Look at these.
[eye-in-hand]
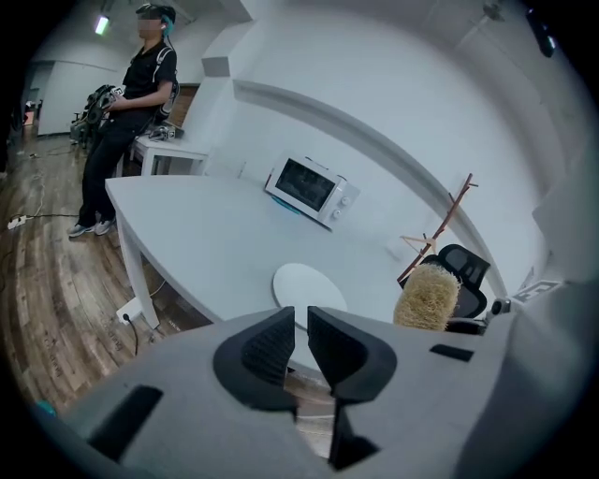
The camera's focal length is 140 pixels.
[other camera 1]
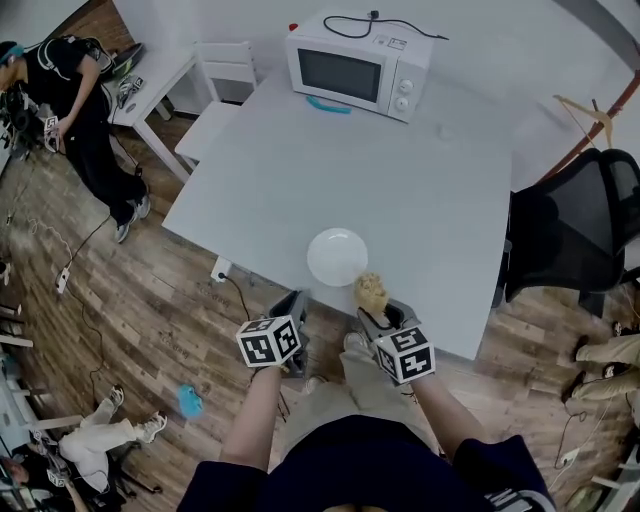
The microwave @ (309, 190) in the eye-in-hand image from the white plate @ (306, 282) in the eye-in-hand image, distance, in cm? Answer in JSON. {"value_cm": 52.3}
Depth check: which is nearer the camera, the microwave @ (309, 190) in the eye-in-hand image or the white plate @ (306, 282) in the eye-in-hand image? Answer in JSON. {"value": "white plate"}
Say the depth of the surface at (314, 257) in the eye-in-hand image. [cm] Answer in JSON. {"value_cm": 39.1}
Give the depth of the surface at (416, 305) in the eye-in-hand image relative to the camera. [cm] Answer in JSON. {"value_cm": 12.1}
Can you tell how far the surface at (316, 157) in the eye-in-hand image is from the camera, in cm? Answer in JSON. {"value_cm": 103.6}
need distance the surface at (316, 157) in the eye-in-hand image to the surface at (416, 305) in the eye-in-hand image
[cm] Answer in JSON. {"value_cm": 117.1}
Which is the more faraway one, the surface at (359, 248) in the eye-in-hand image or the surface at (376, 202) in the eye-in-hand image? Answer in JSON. {"value": "surface at (376, 202) in the eye-in-hand image"}
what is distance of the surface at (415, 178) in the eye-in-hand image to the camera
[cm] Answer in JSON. {"value_cm": 92.1}
